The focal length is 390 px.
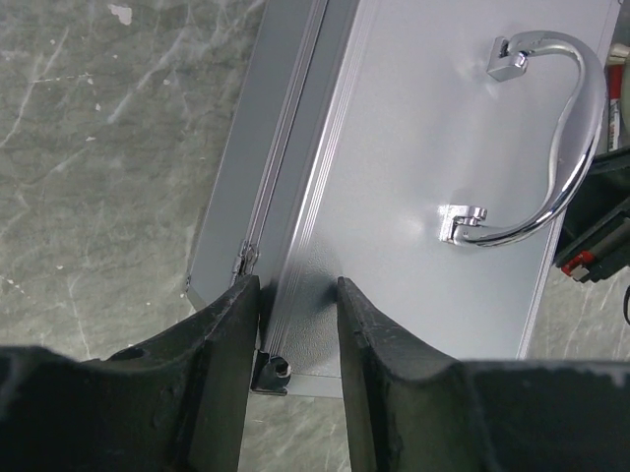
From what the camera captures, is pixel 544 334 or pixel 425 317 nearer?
pixel 425 317

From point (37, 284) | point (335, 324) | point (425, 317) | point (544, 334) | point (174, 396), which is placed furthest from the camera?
point (544, 334)

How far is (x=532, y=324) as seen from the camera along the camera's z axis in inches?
8.39

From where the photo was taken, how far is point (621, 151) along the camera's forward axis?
234 mm

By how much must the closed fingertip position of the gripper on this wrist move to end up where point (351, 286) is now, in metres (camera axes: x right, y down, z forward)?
(0.011, -0.003, -0.021)

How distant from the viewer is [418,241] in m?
0.168

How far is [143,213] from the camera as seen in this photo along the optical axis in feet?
0.862

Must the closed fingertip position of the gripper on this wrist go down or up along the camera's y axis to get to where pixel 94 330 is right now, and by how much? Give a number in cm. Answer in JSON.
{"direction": "down", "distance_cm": 4.4}

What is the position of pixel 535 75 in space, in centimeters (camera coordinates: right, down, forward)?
(11.0, -8.2, 19.0)

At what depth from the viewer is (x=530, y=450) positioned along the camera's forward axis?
30 millimetres

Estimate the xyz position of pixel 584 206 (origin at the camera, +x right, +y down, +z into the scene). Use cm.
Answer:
(16.9, -2.0, 23.9)

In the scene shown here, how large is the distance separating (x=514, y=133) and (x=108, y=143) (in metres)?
0.240

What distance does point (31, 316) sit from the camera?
240 millimetres

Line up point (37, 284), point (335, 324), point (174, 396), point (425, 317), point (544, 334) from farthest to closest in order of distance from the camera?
point (544, 334) → point (37, 284) → point (425, 317) → point (335, 324) → point (174, 396)

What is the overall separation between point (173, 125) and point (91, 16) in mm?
78

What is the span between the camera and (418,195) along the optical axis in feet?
0.539

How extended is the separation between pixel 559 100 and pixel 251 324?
19.5 cm

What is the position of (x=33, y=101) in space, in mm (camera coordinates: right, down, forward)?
(-168, -82, 229)

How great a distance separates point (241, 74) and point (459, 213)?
0.641 ft

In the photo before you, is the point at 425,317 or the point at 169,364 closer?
the point at 169,364

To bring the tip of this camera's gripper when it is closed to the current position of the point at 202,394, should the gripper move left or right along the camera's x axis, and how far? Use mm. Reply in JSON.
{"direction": "left", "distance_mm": 24}

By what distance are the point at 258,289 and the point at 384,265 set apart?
5.3 centimetres

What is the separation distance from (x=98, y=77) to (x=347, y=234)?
0.664 feet

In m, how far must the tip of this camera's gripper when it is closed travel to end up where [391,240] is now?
0.037

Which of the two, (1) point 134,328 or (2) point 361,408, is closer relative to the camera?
(2) point 361,408

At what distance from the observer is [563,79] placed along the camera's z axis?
0.658 ft

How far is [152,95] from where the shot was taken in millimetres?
257
